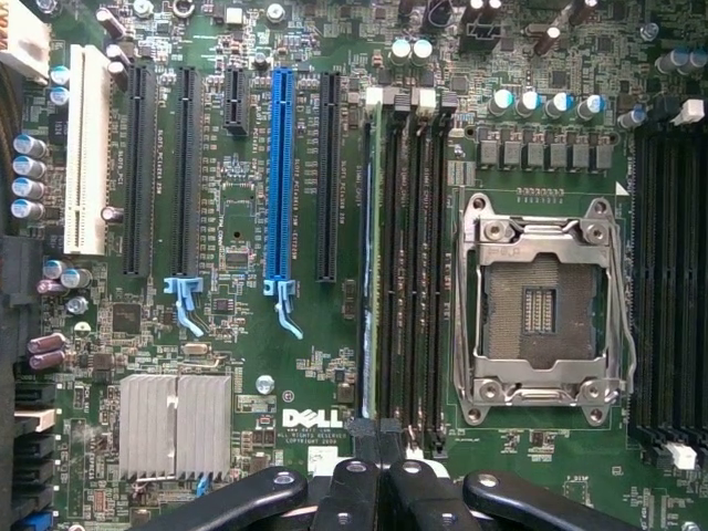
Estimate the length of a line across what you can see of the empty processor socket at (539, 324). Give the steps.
Physical size ≈ 8.4 cm
Edges: (539, 217), (539, 405)
Size in pixels = 405 − 217 = 188 px
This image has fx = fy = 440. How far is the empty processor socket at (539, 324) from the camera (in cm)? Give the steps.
Distance from the camera = focal length × physical size / size in pixels = 440 × 8.4 / 188 = 19.7 cm
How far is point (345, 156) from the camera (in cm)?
19.6
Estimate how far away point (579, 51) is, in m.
0.20
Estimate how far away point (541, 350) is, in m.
0.20
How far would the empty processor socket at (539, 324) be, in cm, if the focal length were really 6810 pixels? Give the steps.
Distance from the camera = focal length × physical size / size in pixels = 6810 × 8.4 / 188 = 304.3 cm
